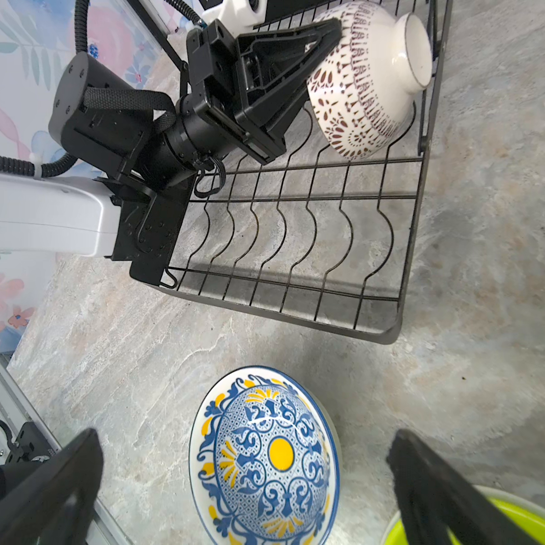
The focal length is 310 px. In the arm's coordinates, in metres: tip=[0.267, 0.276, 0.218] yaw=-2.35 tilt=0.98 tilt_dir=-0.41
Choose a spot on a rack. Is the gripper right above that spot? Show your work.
Rack: pixel (389, 334)
Spot straight below the gripper: (366, 430)
Offset right in the image ≈ 0.031 m
Offset up in the image ≈ 0.073 m
Image right, in the arm's axes = (cos(yaw), sin(yaw)) = (cos(-2.35), sin(-2.35)) = (-0.703, -0.711)
Image up, in the arm's axes = (-sin(yaw), cos(yaw)) = (0.711, -0.703)
Move = offset right × image right + offset up × image up = 0.031 × (-0.703, -0.711) + 0.073 × (0.711, -0.703) = (0.030, -0.073) m
Target = tip + move = (0.267, 0.276) + (0.030, -0.073) = (0.297, 0.203) m
Distance to move = √(0.030² + (-0.073)²) = 0.079 m
Lined up (within 0.02 m)? 0.079 ≥ 0.02, so no
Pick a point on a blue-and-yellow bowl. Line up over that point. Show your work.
Blue-and-yellow bowl: pixel (267, 457)
Spot straight below the gripper: (366, 430)
Offset right in the image ≈ -0.079 m
Offset up in the image ≈ -0.020 m
Image right, in the arm's axes = (cos(yaw), sin(yaw)) = (cos(-2.35), sin(-2.35)) = (-0.703, -0.711)
Image up, in the arm's axes = (-sin(yaw), cos(yaw)) = (0.711, -0.703)
Move = offset right × image right + offset up × image up = -0.079 × (-0.703, -0.711) + (-0.020) × (0.711, -0.703) = (0.041, 0.070) m
Target = tip + move = (0.267, 0.276) + (0.041, 0.070) = (0.308, 0.346) m
Distance to move = √(0.041² + 0.070²) = 0.081 m
Already lined up (within 0.02 m)? 0.081 ≥ 0.02, so no
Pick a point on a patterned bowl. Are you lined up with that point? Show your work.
Patterned bowl: pixel (355, 94)
Spot straight below the gripper: (366, 430)
Offset right in the image ≈ 0.044 m (measured in the arm's xy plane; from this camera angle, the point appears left of the landing spot)
Offset up in the image ≈ 0.207 m
Image right, in the arm's axes = (cos(yaw), sin(yaw)) = (cos(-2.35), sin(-2.35)) = (-0.703, -0.711)
Image up, in the arm's axes = (-sin(yaw), cos(yaw)) = (0.711, -0.703)
Move = offset right × image right + offset up × image up = 0.044 × (-0.703, -0.711) + 0.207 × (0.711, -0.703) = (0.116, -0.177) m
Target = tip + move = (0.267, 0.276) + (0.116, -0.177) = (0.383, 0.099) m
Distance to move = √(0.116² + (-0.177)²) = 0.212 m
Lined up (within 0.02 m)? 0.212 ≥ 0.02, so no
